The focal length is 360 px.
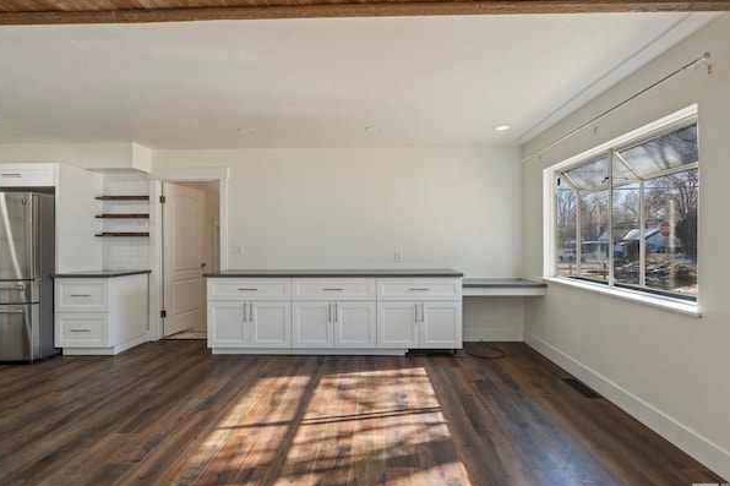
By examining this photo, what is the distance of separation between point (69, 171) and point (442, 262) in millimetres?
4298

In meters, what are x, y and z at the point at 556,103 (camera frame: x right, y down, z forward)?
(1.60, -1.16, 2.98)

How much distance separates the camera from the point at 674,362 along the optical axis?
2086 millimetres

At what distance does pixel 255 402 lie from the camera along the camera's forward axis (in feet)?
8.88

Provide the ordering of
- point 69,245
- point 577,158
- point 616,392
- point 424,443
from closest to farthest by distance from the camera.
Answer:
point 424,443 < point 616,392 < point 577,158 < point 69,245

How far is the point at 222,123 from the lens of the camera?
137 inches

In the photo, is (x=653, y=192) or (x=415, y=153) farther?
(x=415, y=153)

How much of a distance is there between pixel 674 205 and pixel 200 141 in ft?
14.1

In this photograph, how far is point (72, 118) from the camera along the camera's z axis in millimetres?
3330

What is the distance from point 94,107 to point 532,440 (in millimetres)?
4065

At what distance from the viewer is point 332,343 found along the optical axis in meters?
3.79

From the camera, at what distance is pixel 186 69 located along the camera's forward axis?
2413 mm

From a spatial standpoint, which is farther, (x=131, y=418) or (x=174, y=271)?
(x=174, y=271)

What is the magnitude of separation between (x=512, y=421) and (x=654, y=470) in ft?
2.43

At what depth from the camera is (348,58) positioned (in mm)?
2248

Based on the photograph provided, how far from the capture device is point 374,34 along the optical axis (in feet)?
6.57

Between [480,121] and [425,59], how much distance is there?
1374 mm

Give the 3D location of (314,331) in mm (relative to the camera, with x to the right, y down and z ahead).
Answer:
(-524, 920, 3797)

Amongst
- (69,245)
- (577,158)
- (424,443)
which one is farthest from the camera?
(69,245)

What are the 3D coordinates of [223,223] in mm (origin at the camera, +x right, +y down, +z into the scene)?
(-1709, -235, 4453)

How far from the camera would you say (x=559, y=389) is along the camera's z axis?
2.85 m

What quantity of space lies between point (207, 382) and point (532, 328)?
11.1ft

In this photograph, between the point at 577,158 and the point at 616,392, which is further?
the point at 577,158
